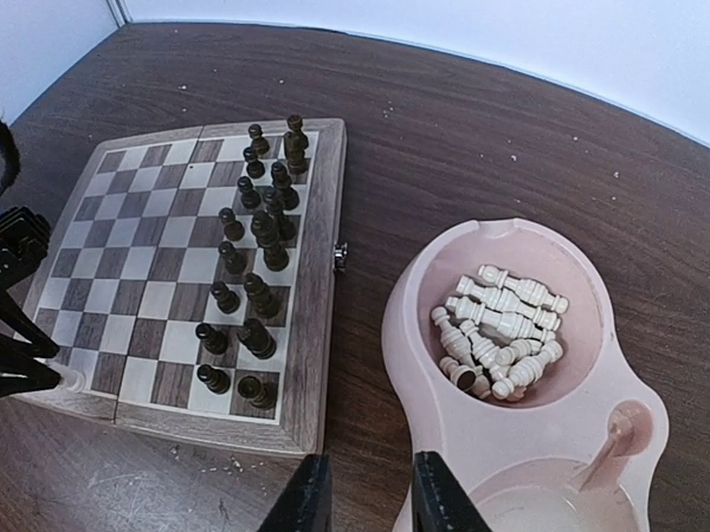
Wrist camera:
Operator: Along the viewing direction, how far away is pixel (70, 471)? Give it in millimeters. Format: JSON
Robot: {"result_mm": 233}
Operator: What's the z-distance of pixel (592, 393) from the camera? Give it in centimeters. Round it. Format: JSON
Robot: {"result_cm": 20}
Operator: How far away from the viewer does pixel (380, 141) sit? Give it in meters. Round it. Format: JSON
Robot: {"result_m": 0.37}
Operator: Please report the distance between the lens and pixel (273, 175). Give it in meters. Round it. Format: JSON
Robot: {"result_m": 0.28}
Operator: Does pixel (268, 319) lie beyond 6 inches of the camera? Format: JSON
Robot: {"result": true}
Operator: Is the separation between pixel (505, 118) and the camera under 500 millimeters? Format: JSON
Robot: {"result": true}
